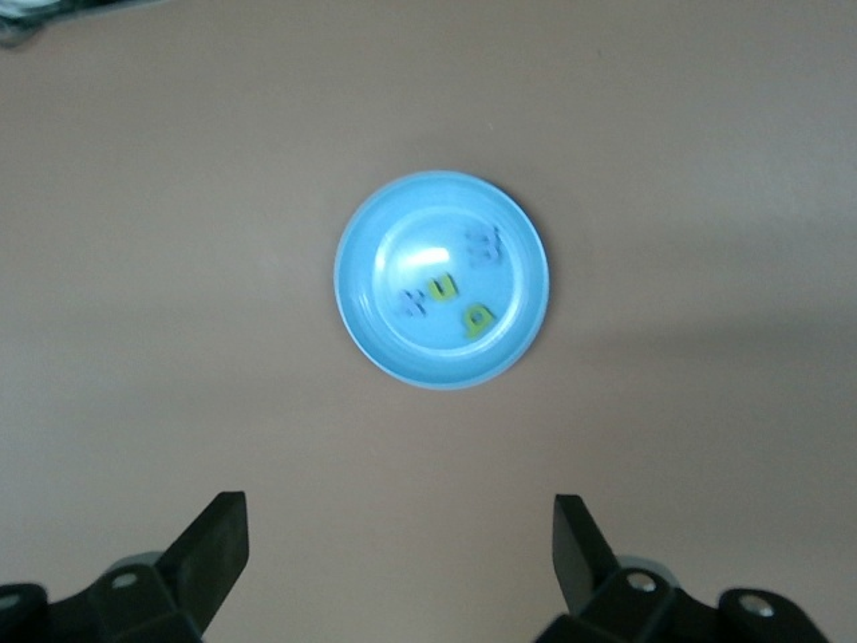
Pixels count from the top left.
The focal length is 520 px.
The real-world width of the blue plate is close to 200 millimeters.
